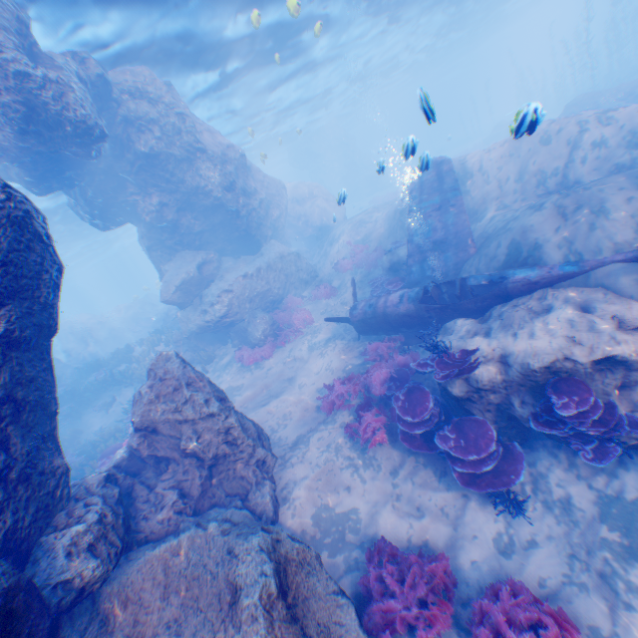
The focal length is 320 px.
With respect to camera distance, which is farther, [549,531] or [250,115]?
[250,115]

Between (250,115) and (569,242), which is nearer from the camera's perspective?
(569,242)

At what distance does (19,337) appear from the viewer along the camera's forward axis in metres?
5.05

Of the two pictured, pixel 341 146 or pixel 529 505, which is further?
pixel 341 146

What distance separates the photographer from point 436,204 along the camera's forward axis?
12.3 m

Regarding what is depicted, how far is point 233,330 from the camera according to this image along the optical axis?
1673 cm

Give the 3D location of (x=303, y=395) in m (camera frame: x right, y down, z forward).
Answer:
(-0.55, 2.73, 11.42)

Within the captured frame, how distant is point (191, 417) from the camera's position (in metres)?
7.34

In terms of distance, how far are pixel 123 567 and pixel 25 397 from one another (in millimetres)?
3124

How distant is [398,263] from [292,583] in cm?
1214

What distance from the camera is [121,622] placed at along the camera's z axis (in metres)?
4.48

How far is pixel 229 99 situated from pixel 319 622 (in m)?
26.7

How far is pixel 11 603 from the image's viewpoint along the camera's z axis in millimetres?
3209

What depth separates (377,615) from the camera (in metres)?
4.98

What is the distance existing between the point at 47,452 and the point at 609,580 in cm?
915

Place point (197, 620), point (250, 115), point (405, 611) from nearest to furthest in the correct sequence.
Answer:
point (197, 620), point (405, 611), point (250, 115)

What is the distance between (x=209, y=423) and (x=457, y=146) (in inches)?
2372

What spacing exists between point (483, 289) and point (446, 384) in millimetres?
3759

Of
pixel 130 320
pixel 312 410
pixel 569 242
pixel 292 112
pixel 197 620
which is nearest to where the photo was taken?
pixel 197 620

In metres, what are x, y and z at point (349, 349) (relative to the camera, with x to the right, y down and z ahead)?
(1.21, 1.21, 12.73)

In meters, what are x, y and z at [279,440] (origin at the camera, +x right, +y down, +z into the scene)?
(-1.18, 3.62, 9.54)

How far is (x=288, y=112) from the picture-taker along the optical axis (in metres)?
33.0

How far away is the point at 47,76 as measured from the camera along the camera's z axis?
808cm
